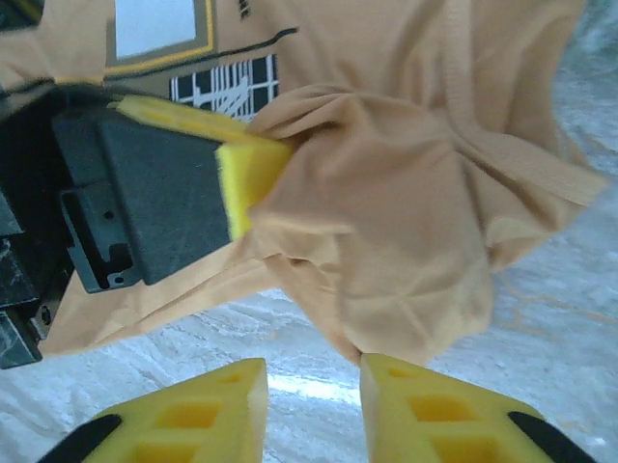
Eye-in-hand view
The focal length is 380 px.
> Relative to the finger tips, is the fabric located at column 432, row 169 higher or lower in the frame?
higher
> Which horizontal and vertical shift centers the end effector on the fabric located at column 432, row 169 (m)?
right by 0.042 m and up by 0.035 m
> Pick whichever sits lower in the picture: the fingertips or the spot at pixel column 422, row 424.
the spot at pixel column 422, row 424
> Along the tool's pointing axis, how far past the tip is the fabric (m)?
about 0.060 m
